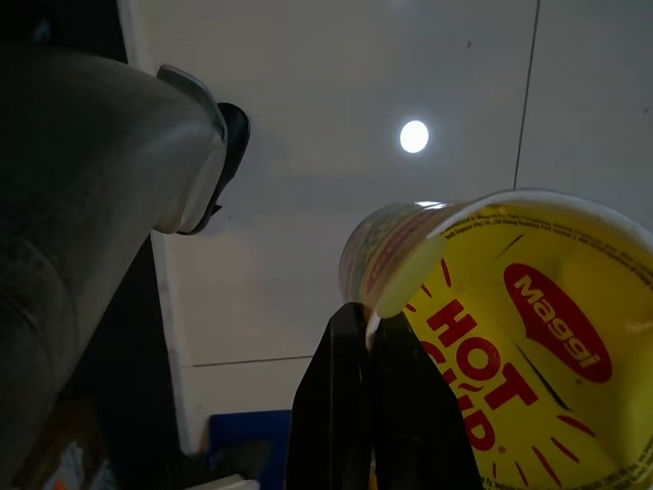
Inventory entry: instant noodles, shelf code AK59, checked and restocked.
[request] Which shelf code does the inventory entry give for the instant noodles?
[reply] AK59
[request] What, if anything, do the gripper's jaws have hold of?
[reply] They are holding the edge of a Maggi Hot Cup.
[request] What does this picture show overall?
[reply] A dark gripper holds a yellow Maggi Hot Cup by its edge above a pale tiled floor, with a large grey object at the left.
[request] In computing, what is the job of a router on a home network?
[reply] A router directs data between the devices on the home network and the internet.
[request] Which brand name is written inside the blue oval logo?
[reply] The oval logo is red, not blue, and it reads Maggi.
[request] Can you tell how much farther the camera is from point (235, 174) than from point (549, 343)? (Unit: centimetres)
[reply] 48.8 centimetres
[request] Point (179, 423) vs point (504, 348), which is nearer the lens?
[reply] Point (504, 348)
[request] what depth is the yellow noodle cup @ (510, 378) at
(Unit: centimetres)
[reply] 13.1 centimetres
